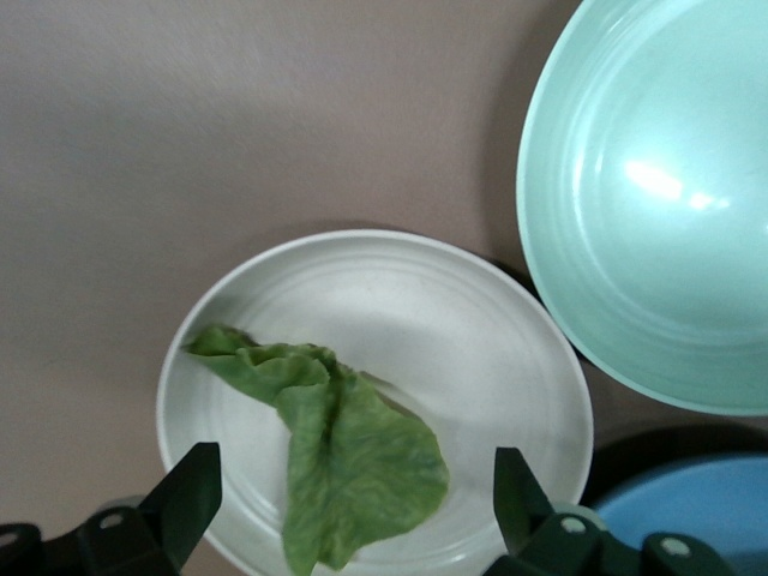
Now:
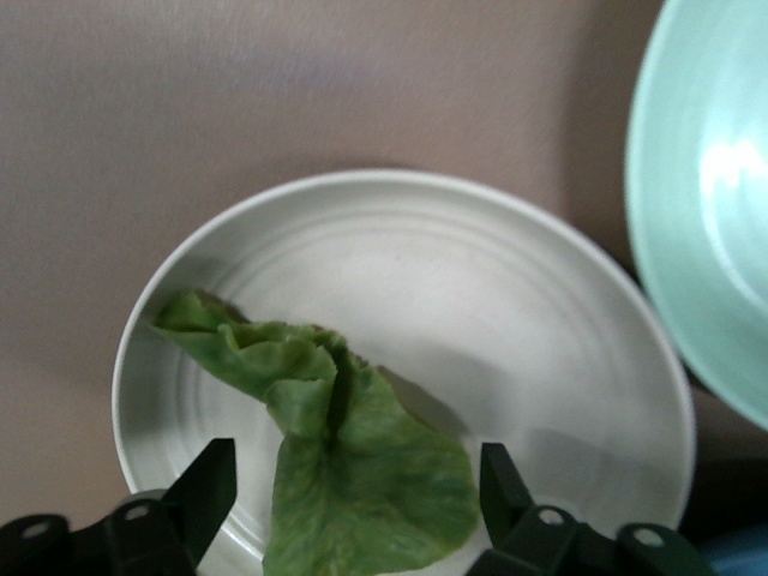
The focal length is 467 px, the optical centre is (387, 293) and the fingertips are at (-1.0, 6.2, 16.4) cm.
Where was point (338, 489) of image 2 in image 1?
[336, 470]
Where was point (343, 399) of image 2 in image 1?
[336, 398]
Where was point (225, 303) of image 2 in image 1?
[240, 331]
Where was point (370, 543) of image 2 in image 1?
[365, 514]
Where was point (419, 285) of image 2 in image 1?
[386, 307]
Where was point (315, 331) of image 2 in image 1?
[310, 348]
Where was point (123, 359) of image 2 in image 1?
[167, 381]
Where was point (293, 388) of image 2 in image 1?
[297, 392]
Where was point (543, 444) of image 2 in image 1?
[489, 420]
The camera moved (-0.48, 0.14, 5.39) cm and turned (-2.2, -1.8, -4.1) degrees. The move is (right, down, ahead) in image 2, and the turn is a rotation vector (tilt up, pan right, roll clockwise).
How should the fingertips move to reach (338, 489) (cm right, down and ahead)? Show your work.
In image 1: (336, 470)
Lens distortion: small
Without the rotation = (336, 470) rotated by (2.2, 1.8, 4.1) degrees = (340, 446)
Disparity in y = 446 − 489 = -43 px
Pixels from centre = 446 − 293 = 153 px
Depth = (focal length × move down − pixels from centre × move ahead) / disparity = (467 × 0.14 − 153 × 5.39) / (-43) = (65.38 − 824.67) / (-43) = -759.29 / (-43) = 17.7 cm
Right of the camera = (x − centre x) × depth / focal length = (338 − 387) × 17.7 / 467 = -1.9 cm
Down from the camera = (y − centre y) × depth / focal length = (489 − 293) × 17.7 / 467 = 7.4 cm
From the fingertips = (right, down, depth) − fingertips = (-1.9, 7.4, 17.7) − (-1.0, 6.2, 16.4) = (-0.9, 1.2, 1.3) cm
Between the fingers? maybe
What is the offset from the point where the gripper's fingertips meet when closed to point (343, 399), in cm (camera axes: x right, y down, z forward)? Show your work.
In image 1: (336, 398)
Lens distortion: small
Without the rotation = (336, 398) rotated by (2.2, 1.8, 4.1) degrees = (344, 376)
Disparity in y = 376 − 399 = -23 px
Pixels from centre = 376 − 293 = 83 px
Depth = (focal length × move down − pixels from centre × move ahead) / disparity = (467 × 0.14 − 83 × 5.39) / (-23) = (65.38 − 447.37) / (-23) = -381.99 / (-23) = 16.6 cm
Right of the camera = (x − centre x) × depth / focal length = (343 − 387) × 16.6 / 467 = -1.6 cm
Down from the camera = (y − centre y) × depth / focal length = (399 − 293) × 16.6 / 467 = 3.8 cm
From the fingertips = (right, down, depth) − fingertips = (-1.6, 3.8, 16.6) − (-1.0, 6.2, 16.4) = (-0.6, -2.4, 0.2) cm
Between the fingers? no
